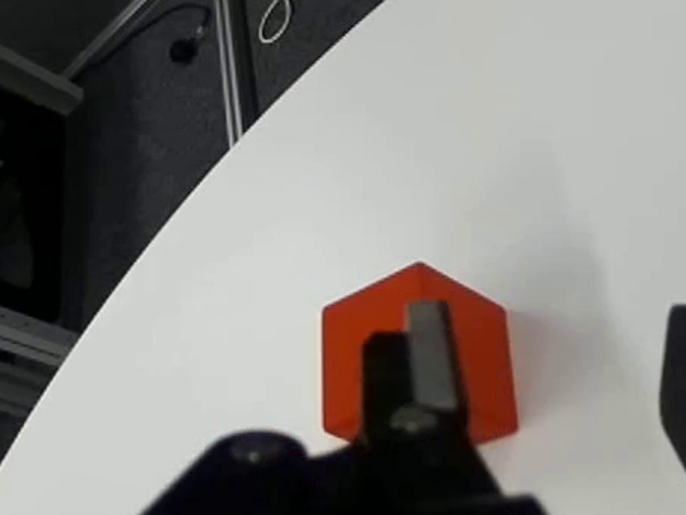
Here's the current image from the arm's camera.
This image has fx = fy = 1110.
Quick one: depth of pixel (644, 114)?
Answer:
It's 0.413 m away.
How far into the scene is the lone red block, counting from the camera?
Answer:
It's about 0.405 m away.
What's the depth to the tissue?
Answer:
I can't spot any tissue.
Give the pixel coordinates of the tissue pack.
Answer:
I don't see any tissue pack in this image.
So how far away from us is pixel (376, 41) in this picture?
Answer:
Roughly 0.574 m from the viewpoint.
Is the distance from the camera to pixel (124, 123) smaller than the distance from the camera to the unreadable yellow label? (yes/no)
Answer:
I don't see any unreadable yellow label in this image.
